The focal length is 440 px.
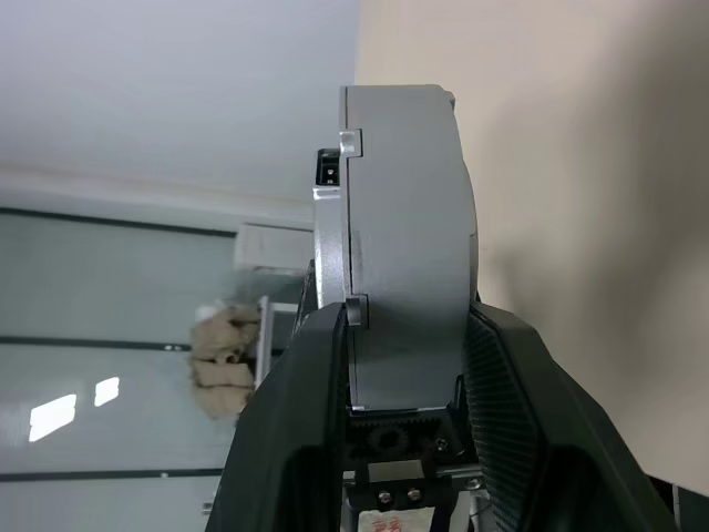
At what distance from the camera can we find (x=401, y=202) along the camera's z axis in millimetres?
89

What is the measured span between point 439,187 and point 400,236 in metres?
0.014

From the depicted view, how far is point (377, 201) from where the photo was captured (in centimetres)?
8.9

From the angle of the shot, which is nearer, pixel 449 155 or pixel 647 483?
pixel 647 483

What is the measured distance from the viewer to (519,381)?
0.067 meters

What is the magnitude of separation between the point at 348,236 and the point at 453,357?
0.035 metres

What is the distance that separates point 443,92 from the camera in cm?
10.7

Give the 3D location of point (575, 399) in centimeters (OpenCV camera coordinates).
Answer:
(3.4, 2.0, 6.4)

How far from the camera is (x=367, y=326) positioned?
3.53 inches

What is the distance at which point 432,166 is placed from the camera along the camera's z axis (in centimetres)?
9.3

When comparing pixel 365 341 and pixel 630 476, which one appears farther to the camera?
pixel 365 341

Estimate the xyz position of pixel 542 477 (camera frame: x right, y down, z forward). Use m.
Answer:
(0.027, 0.030, 0.061)

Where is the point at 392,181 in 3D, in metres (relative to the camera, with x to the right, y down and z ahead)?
(0.009, -0.018, 0.091)

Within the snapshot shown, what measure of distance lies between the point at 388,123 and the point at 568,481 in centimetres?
7.7

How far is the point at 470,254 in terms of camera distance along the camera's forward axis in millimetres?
88

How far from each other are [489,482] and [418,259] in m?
0.043

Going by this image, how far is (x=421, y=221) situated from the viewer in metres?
0.088

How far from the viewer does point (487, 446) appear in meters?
0.078

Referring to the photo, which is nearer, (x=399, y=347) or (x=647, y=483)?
(x=647, y=483)

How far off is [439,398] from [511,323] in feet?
0.107
